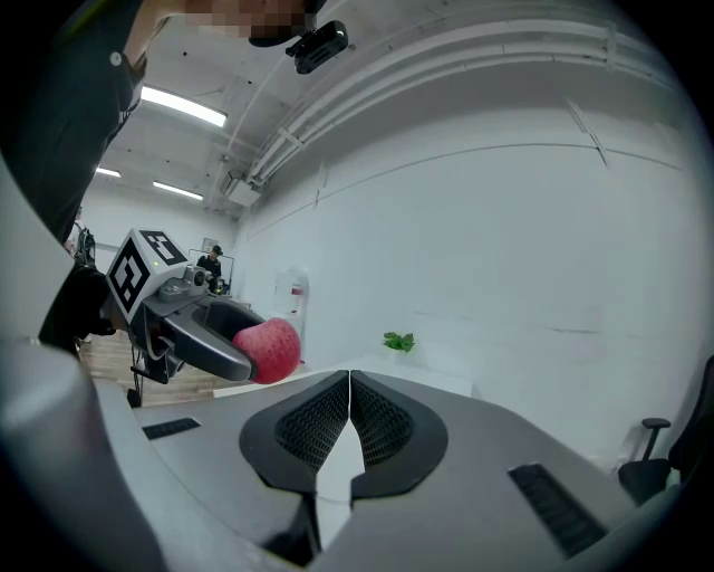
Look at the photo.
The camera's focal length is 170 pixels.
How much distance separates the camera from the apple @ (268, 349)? 140 mm
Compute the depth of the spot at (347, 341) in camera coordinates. 1264 mm
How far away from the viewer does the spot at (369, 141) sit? 1474 mm
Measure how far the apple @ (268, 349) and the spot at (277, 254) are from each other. 2436 mm
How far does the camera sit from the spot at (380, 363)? 910 mm
